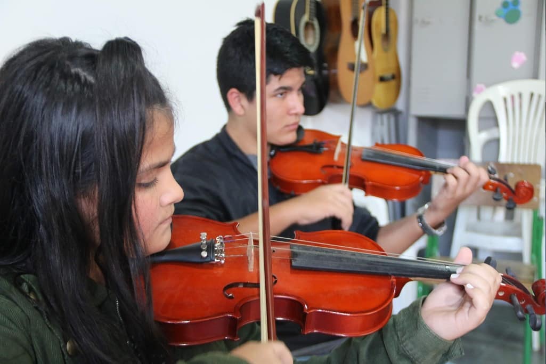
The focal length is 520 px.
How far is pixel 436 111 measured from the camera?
2.65m

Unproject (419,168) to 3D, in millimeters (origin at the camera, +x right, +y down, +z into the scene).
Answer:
(377, -36, 1349)

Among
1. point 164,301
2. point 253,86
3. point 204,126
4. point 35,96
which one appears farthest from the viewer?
point 204,126

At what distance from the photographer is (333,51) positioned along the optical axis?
93.8 inches

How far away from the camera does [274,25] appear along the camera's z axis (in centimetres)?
132

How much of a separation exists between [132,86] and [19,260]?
247 millimetres

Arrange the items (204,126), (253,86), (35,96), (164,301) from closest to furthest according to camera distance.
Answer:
(35,96), (164,301), (253,86), (204,126)

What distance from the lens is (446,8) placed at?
2539mm

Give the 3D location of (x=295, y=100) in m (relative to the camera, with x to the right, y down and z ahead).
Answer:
(0.06, -0.21, 1.34)

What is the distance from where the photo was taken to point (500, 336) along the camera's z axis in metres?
2.29

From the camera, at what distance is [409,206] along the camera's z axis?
2.76m

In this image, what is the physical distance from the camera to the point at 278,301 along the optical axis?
803mm

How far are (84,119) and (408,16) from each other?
97.8 inches

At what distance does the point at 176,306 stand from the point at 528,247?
72.8 inches

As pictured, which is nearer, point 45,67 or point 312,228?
point 45,67

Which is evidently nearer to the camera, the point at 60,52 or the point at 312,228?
the point at 60,52

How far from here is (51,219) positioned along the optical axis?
611mm

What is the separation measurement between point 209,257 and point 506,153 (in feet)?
6.48

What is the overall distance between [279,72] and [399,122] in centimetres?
169

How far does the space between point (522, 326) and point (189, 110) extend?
71.1 inches

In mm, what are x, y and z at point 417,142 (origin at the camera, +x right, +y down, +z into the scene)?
(782, -216, 2834)

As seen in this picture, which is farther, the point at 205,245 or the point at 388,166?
the point at 388,166

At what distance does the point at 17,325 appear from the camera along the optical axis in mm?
555
